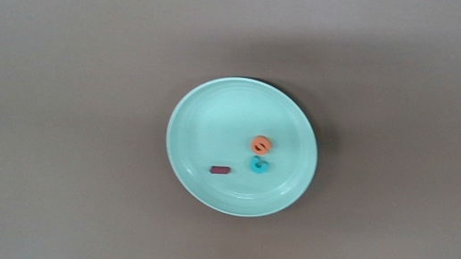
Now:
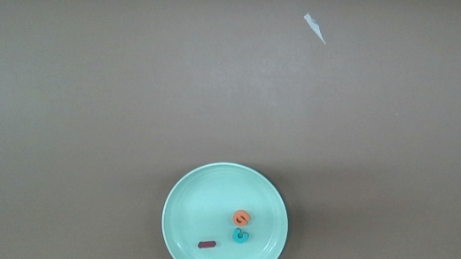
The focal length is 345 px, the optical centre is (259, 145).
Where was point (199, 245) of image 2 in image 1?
[212, 170]
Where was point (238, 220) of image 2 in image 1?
[257, 147]
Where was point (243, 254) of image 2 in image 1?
[262, 184]
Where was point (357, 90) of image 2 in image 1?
out of view
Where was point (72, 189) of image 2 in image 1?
[67, 98]
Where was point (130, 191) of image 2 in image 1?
[131, 104]
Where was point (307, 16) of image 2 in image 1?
out of view
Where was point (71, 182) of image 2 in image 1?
[64, 89]
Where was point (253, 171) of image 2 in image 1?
[277, 91]
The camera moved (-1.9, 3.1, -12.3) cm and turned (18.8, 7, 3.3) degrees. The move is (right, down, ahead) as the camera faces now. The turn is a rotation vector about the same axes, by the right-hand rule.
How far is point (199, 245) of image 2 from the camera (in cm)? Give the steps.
Same point in image 1: (212, 170)
Lens distortion: small
With the camera's turn undone = (212, 170) rotated by (-18.8, -7, -3.3) degrees = (167, 298)
Disparity in y = 298 - 245 = 53 px
Pixels from centre = 298 - 145 = 153 px
Depth = (focal length * move down - pixels from centre * move ahead) / disparity = (345 * 3.1 - 153 * (-12.3)) / 53 = (1069.5 - (-1881.9)) / 53 = 2951.4 / 53 = 55.7 cm
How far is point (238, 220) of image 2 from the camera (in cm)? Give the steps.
Same point in image 1: (257, 147)
Lens distortion: small
With the camera's turn undone = (257, 147) rotated by (-18.8, -7, -3.3) degrees = (216, 267)
Disparity in y = 267 - 220 = 47 px
Pixels from centre = 267 - 145 = 122 px
Depth = (focal length * move down - pixels from centre * move ahead) / disparity = (345 * 3.1 - 122 * (-12.3)) / 47 = (1069.5 - (-1500.6)) / 47 = 2570.1 / 47 = 54.7 cm
